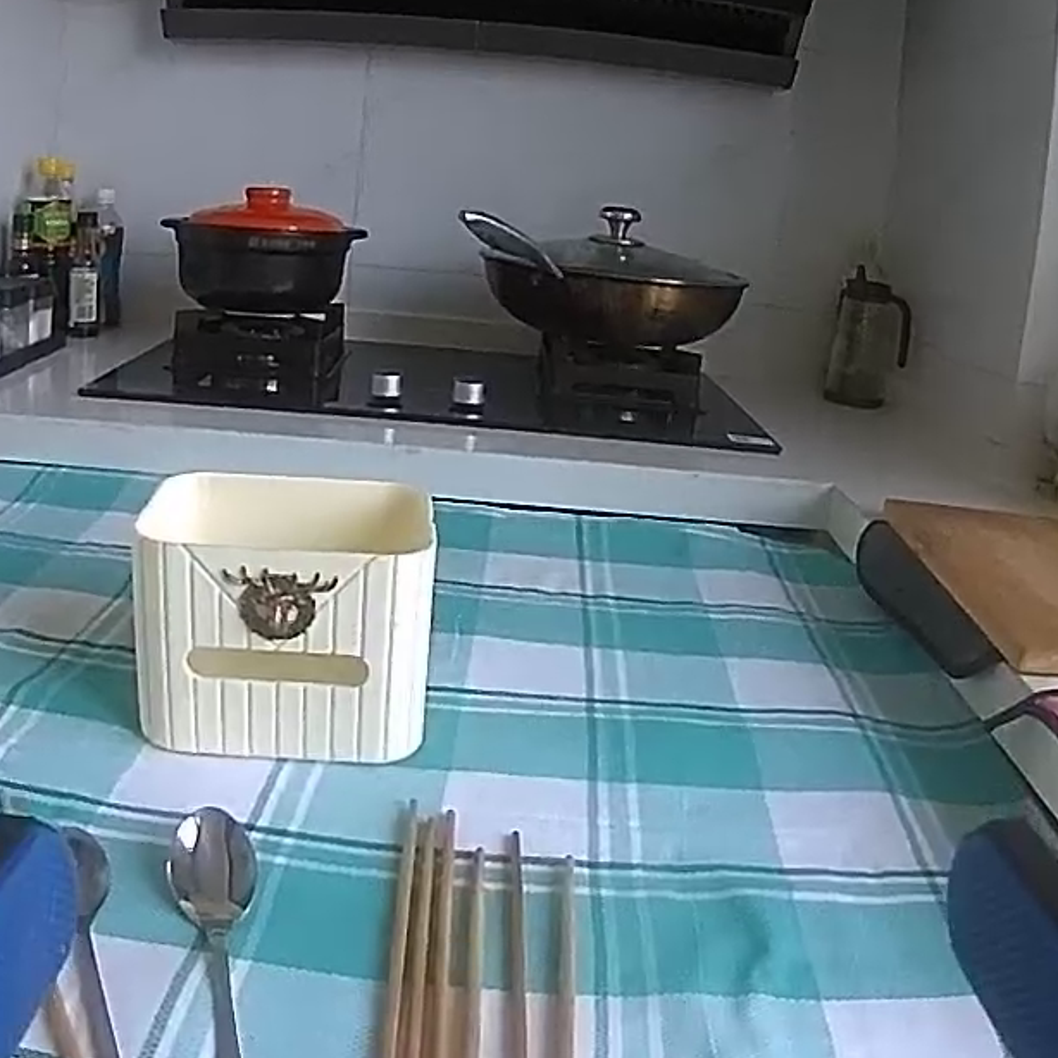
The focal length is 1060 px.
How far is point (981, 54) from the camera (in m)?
1.135
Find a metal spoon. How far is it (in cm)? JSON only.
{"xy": [205, 867], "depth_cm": 43.9}
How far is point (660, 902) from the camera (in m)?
0.473
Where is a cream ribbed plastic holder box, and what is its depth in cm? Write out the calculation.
Position in the image: (283, 595)
Edge pixels: (135, 610), (429, 625)
Apparent size = sqrt((429 - 135)^2 + (625 - 610)^2) = 294 px
Actual size ≈ 15.6 cm
Distance from the camera = focal length * actual size / apparent size = 1060 * 15.6 / 294 = 56.2 cm
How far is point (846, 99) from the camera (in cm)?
142.8
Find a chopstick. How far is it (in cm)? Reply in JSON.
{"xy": [407, 852], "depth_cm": 48.9}
